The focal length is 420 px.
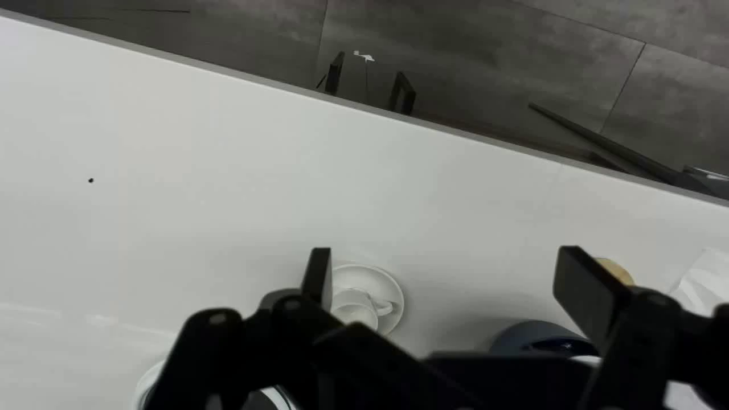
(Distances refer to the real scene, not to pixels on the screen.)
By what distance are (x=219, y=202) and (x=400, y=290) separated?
0.24 metres

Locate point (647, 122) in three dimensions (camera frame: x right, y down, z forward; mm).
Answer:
(906, -273, 1351)

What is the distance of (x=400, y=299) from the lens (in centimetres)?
53.3

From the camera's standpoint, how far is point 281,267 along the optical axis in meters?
0.53

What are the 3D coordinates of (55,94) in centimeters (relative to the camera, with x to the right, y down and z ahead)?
(-32.6, -11.8, 43.8)

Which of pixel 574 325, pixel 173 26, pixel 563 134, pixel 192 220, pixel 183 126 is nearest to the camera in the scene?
pixel 183 126

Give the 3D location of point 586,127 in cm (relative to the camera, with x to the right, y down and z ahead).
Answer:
(71.1, -25.7, 135.3)

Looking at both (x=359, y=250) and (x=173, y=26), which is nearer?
(x=359, y=250)

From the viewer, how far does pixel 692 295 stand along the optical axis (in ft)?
1.74

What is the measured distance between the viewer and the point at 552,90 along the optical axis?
1.31 m

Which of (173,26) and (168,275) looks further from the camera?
(173,26)

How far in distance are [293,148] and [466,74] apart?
98.3cm

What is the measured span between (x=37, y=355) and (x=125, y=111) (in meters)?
0.40

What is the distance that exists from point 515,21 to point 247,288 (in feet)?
3.69

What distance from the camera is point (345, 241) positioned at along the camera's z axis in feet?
1.66

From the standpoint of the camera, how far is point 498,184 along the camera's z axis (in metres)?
0.47

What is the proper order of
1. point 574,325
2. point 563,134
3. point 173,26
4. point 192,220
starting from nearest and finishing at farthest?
point 192,220 → point 574,325 → point 173,26 → point 563,134

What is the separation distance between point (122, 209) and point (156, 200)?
4.5 cm

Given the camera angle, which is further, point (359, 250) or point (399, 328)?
point (399, 328)

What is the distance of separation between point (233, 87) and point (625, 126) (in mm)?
1350

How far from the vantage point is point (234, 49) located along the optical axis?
1271mm

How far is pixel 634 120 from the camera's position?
1348mm

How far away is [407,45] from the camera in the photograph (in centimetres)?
126.3
